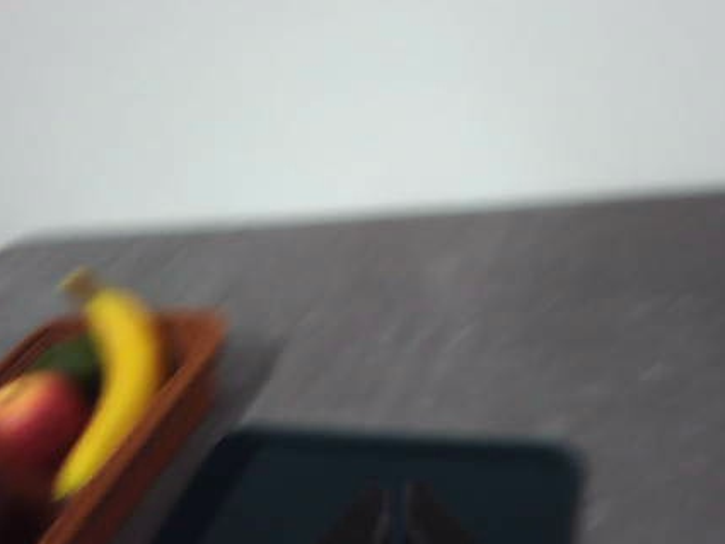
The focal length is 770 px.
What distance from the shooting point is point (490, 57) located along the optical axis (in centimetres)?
72.4

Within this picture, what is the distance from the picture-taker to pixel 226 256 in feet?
2.806

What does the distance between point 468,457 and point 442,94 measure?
390 mm

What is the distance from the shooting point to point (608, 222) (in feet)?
2.348

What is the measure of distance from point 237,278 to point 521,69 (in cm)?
34.8

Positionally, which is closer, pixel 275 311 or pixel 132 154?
pixel 275 311

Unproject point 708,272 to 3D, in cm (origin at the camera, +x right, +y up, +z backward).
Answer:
(27.8, 0.0, -61.2)

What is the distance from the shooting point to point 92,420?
23.36 inches

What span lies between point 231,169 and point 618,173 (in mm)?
419

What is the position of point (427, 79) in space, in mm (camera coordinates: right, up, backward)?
(63, 185, -754)

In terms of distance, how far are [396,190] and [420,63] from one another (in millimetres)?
139

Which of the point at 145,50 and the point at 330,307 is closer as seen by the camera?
the point at 330,307

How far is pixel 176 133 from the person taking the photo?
0.881 m

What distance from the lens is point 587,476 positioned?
0.467m

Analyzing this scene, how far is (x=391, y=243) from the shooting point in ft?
2.586

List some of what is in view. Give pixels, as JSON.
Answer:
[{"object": "dark tray", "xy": [326, 517]}]

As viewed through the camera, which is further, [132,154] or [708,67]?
[132,154]

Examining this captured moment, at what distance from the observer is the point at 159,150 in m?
0.902
